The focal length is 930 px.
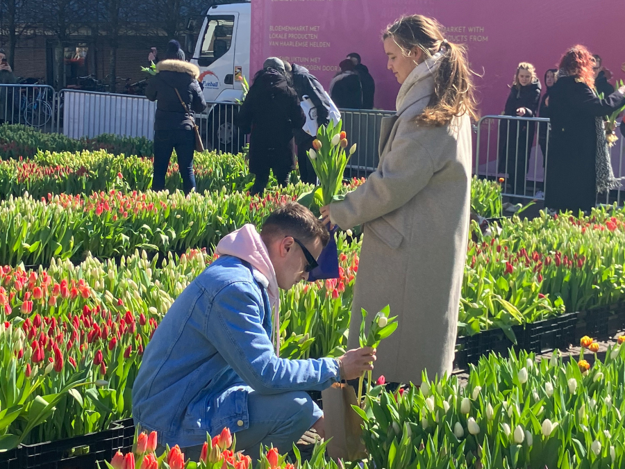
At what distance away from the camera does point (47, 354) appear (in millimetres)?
3329

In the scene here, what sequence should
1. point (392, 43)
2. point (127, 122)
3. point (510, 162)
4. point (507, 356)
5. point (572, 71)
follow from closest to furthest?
point (392, 43)
point (507, 356)
point (572, 71)
point (510, 162)
point (127, 122)

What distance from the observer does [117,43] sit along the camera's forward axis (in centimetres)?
2784

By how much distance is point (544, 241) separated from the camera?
6.22m

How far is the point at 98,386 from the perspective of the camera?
3237 mm

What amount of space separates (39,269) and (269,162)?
4064 mm

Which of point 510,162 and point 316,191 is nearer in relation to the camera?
point 316,191

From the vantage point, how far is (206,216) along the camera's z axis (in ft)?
22.5

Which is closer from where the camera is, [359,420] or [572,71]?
[359,420]

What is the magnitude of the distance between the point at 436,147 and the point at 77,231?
11.1 ft

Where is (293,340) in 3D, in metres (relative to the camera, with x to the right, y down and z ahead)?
(-0.08, 0.44, 3.91)

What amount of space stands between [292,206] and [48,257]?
349 centimetres

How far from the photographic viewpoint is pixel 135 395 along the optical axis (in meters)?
2.85

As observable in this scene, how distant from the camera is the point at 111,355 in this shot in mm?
3432

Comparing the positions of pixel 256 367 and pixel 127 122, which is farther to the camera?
pixel 127 122

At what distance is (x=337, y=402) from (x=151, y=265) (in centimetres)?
253

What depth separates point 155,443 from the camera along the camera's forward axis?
85.1 inches

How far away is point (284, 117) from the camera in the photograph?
8328 mm

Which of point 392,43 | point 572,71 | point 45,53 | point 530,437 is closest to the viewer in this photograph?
point 530,437

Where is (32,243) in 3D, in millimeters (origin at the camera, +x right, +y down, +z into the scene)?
(-1754, 57, 5829)

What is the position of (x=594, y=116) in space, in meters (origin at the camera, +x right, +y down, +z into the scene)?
(2.57, -1.07, 8.49)

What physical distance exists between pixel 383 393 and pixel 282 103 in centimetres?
568

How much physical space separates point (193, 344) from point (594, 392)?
48.3 inches
